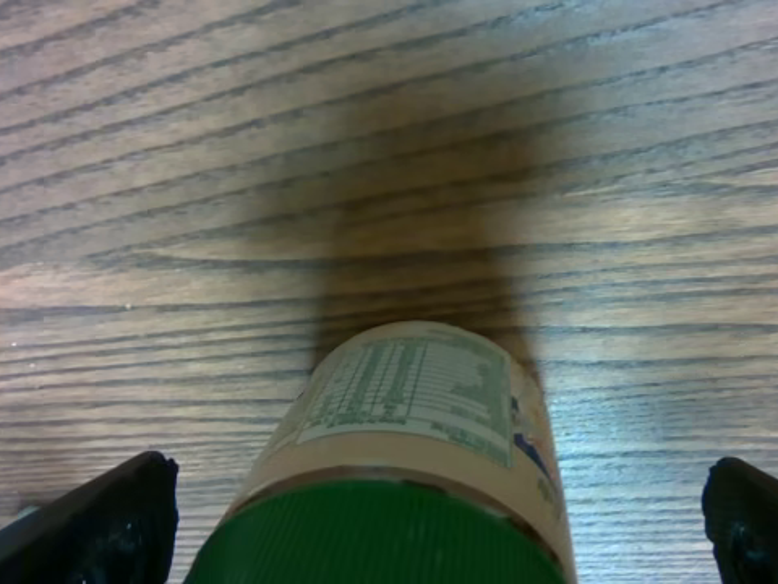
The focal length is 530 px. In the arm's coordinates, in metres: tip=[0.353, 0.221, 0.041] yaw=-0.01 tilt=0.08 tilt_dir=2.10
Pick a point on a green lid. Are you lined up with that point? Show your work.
Green lid: at (384, 532)
Where the gripper would land: (461, 358)
Error right in the picture: about -0.008 m
Error up in the picture: about 0.012 m, ignoring height (the point only appears below the landing spot because of the viewpoint)
Picture right, in the arm's axes = (cos(yaw), sin(yaw)) = (cos(-0.01), sin(-0.01)) = (1.000, -0.010)
Picture up, in the arm's axes = (-sin(yaw), cos(yaw)) = (0.010, 1.000)
Move = error right * picture right + error up * picture up = -0.008 * (1.000, -0.010) + 0.012 * (0.010, 1.000) = (-0.008, 0.012) m
New position = tip + move = (0.353, 0.221) + (-0.008, 0.012) = (0.345, 0.233) m
Distance to move = sqrt((-0.008)^2 + 0.012^2) = 0.014 m
Lined up (within 0.02 m)? 0.014 < 0.02, so yes
